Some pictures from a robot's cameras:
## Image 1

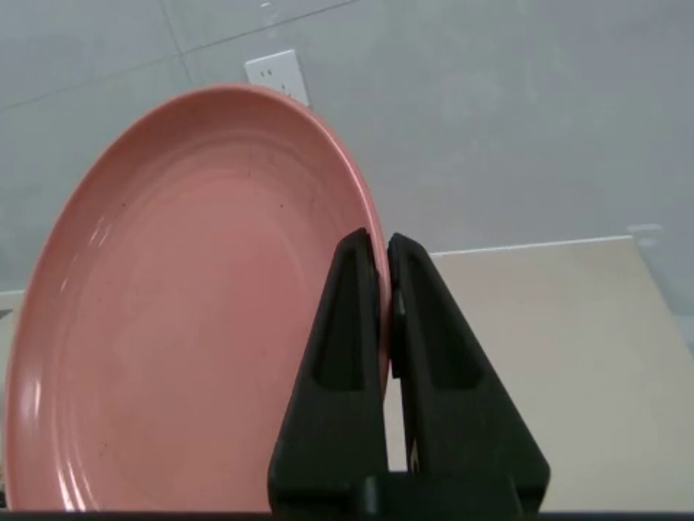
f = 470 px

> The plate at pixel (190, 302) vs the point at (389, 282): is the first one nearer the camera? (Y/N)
N.
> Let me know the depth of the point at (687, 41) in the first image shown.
It's about 509 mm away.
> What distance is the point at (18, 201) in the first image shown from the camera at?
Around 882 mm.
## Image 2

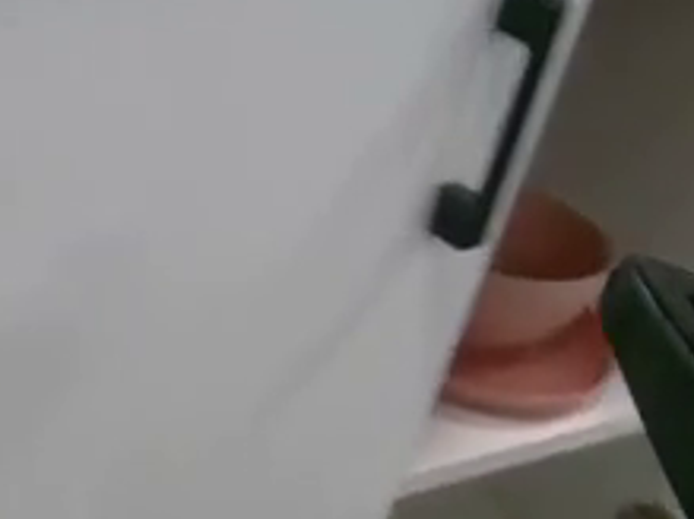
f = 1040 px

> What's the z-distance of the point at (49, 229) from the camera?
Roughly 310 mm.
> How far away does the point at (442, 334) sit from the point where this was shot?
Close to 457 mm.
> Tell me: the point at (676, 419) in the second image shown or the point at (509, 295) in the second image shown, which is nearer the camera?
It looks like the point at (676, 419) in the second image shown is nearer.
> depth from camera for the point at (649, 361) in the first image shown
Close to 426 mm.
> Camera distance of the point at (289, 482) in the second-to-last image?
Its depth is about 63 mm.
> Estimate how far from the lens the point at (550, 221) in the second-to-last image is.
That's 674 mm.
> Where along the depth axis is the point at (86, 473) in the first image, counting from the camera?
161 mm or so.
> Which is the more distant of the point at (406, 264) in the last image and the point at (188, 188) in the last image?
I'd go with the point at (406, 264) in the last image.
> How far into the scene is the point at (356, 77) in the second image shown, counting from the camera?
The camera is 355 mm from the point at (356, 77) in the second image shown.
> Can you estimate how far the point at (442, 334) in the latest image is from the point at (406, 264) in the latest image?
Approximately 51 mm.
